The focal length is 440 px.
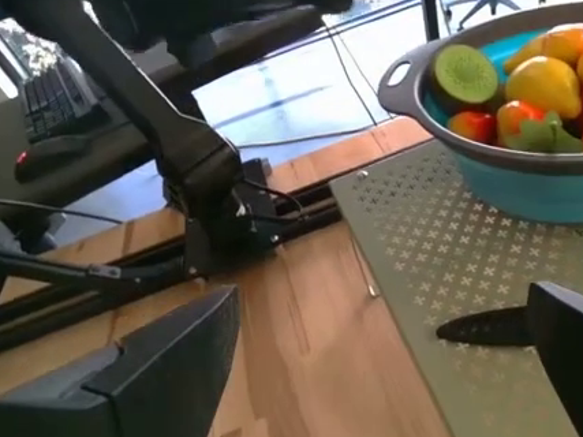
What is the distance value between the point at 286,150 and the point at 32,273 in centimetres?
190.6

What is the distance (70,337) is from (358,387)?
1.230 ft

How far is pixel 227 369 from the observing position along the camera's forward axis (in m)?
0.099

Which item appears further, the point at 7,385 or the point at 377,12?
the point at 377,12

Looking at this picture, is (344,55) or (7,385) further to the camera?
(344,55)

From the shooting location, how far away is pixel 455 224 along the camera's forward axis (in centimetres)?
29.7

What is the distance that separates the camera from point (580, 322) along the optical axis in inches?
3.09

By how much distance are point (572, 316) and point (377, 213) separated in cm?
25.3

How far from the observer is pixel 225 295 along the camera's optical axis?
99 mm

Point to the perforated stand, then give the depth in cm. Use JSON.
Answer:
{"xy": [478, 272], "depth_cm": 26.1}

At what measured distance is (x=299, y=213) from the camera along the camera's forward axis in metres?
0.589

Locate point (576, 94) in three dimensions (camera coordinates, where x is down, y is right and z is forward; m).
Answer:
(-0.075, 0.171, 0.246)

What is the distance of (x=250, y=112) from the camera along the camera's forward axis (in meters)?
2.862

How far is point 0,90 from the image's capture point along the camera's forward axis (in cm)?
312.9

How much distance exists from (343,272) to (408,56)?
0.850ft

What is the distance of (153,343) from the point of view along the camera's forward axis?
75 mm

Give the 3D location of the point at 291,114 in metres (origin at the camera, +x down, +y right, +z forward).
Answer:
(-0.623, 0.009, 2.675)

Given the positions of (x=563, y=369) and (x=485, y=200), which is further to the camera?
(x=485, y=200)
